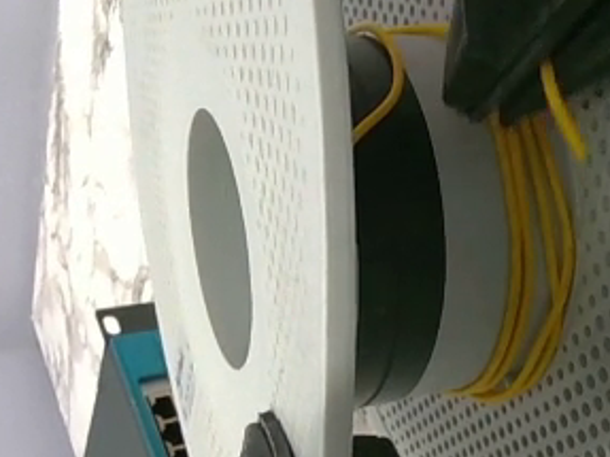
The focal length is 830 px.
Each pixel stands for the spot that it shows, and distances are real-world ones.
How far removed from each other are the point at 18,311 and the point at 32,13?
32.1 centimetres

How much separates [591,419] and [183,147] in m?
0.116

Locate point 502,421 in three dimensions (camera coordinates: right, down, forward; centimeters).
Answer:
(5.2, 5.1, 21.1)

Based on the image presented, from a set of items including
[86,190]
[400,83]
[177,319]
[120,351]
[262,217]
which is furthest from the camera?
[86,190]

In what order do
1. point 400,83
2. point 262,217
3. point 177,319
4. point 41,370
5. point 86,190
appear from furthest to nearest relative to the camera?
point 41,370, point 86,190, point 177,319, point 400,83, point 262,217

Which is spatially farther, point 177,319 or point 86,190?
point 86,190

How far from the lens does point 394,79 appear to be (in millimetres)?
176

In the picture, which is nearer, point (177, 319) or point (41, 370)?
point (177, 319)

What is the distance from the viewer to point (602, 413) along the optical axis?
0.182 metres

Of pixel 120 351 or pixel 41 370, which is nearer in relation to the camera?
pixel 120 351

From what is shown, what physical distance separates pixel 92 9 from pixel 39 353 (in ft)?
1.436

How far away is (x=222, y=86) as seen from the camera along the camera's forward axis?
0.507 ft

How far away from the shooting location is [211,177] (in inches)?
7.75

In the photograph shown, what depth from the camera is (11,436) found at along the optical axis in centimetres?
76.5

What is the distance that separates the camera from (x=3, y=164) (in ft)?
2.195

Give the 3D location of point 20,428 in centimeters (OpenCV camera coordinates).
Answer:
(-26.2, 18.5, 77.4)

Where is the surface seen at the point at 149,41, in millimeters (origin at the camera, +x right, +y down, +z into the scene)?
(-37, -45, 215)

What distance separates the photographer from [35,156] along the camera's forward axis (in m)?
0.675

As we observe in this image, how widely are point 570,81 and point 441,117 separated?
41 mm

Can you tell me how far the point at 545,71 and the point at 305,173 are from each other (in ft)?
0.165

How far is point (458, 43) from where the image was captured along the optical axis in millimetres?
131

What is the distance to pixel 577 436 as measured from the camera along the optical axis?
189 millimetres
